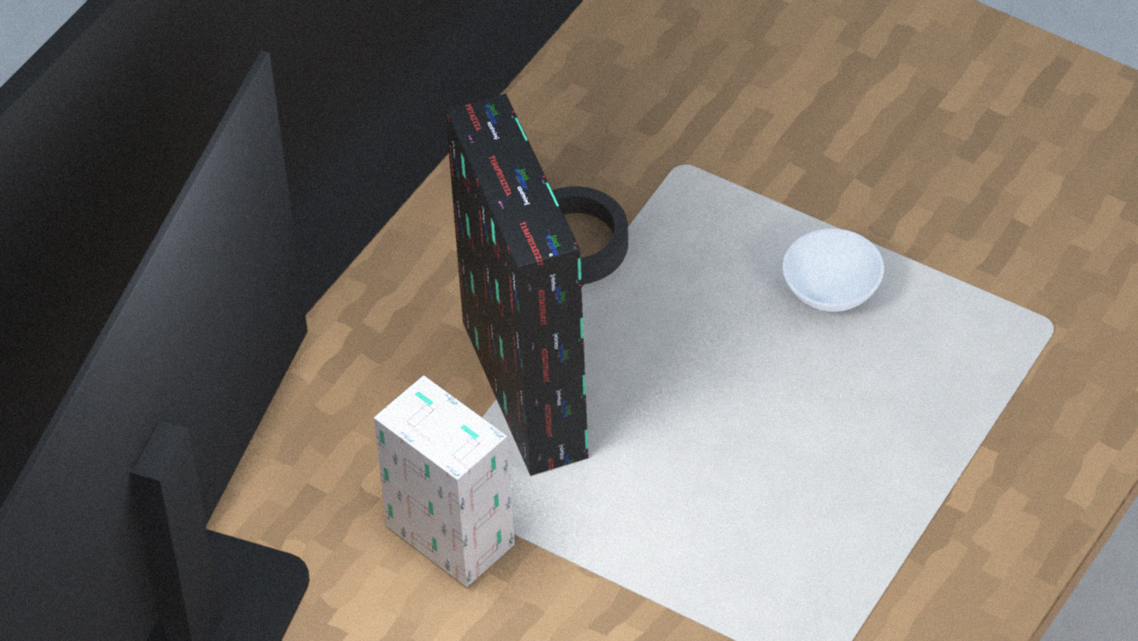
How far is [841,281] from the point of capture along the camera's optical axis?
3.29 meters

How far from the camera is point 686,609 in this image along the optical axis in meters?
3.07

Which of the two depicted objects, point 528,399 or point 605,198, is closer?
point 528,399

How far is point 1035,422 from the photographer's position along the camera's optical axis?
319.0 cm

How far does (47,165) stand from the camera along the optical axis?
2936mm

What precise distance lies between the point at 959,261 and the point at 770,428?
0.27 meters

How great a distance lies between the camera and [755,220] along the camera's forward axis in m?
3.35

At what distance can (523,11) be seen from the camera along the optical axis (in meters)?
3.62

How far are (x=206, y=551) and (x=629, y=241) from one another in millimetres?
570

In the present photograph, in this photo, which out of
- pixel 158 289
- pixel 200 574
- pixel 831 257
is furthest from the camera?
pixel 831 257

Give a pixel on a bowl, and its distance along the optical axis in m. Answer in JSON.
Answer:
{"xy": [833, 269], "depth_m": 3.301}

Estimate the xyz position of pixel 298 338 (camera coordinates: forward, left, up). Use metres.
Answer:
(3.160, 0.240, -0.016)

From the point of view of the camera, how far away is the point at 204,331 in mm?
2918

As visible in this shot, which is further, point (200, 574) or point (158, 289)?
point (200, 574)

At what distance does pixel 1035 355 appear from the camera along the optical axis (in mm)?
3236

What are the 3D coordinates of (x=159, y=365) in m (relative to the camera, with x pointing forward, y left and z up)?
(2.838, 0.327, -0.036)

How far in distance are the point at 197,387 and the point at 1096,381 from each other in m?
0.83

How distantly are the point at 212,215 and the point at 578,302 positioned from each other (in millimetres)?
332
